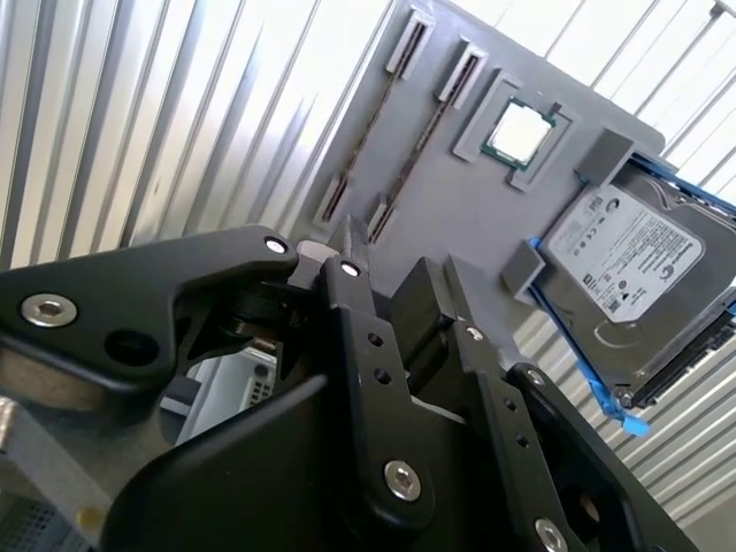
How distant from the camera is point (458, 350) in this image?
112 mm

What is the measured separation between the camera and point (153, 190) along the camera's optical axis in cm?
33.1

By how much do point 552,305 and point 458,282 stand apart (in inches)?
2.53

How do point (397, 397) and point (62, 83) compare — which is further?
point (62, 83)

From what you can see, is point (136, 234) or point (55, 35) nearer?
point (55, 35)

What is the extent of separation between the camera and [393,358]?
0.289ft

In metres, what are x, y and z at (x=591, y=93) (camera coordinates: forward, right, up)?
(0.296, 0.147, 0.119)

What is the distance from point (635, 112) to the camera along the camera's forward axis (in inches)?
12.12

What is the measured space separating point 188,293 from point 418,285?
82 mm

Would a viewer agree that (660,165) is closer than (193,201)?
Yes

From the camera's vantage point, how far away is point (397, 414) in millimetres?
74

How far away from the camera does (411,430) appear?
0.07 m

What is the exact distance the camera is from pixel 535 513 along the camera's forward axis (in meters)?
0.07

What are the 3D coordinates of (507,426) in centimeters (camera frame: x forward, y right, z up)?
(8.5, 2.6, -2.8)

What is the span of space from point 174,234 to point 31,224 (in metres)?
0.11

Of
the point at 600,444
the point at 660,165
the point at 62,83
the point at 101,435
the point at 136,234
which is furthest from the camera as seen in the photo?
the point at 136,234

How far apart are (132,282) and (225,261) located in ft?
0.07

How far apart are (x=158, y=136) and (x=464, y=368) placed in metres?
0.29

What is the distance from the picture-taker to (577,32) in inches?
11.15

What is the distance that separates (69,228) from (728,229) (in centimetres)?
41.9

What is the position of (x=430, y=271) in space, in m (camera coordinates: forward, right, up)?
(0.146, 0.020, 0.001)

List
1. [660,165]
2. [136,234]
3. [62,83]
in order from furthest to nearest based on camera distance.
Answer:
1. [136,234]
2. [62,83]
3. [660,165]

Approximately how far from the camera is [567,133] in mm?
299
